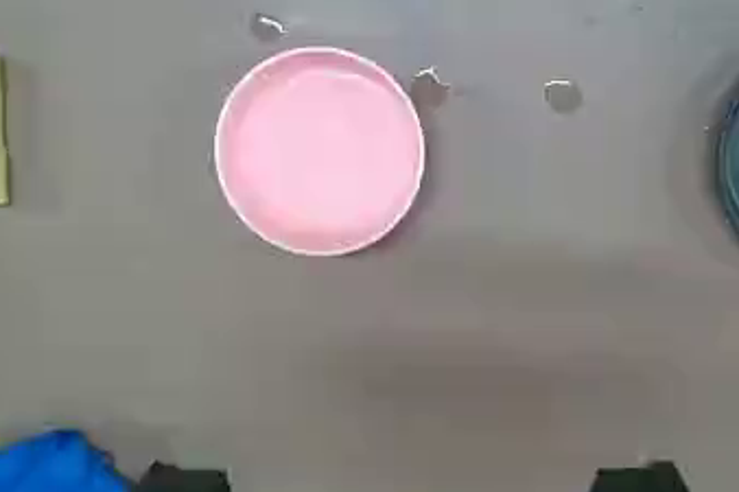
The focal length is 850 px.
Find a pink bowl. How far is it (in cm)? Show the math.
Location: (320, 138)
Opposite edges: (215, 151), (423, 151)
Span in the image = 423 - 215 = 208 px
True span ~ 13.3 cm
Depth = focal length * true span / span in the image = 850 * 13.3 / 208 = 54.4 cm
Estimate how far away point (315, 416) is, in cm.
62.7
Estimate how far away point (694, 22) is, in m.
0.58
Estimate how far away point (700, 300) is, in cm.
61.2
